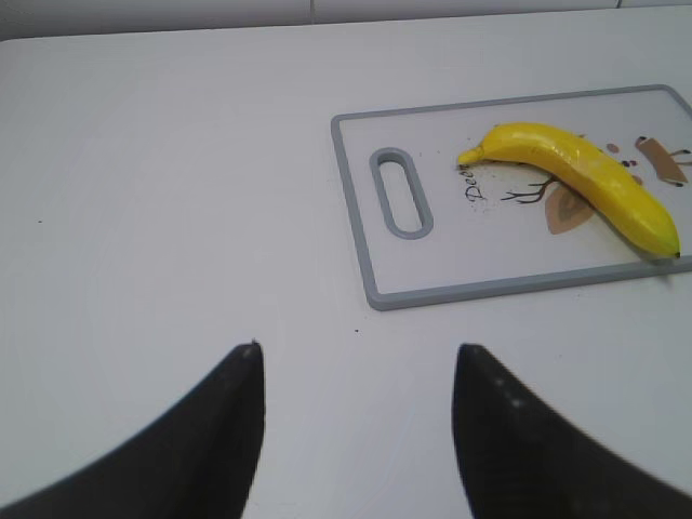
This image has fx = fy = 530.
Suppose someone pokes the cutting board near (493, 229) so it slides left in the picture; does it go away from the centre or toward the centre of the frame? Toward the centre.
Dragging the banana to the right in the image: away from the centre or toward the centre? Away from the centre.
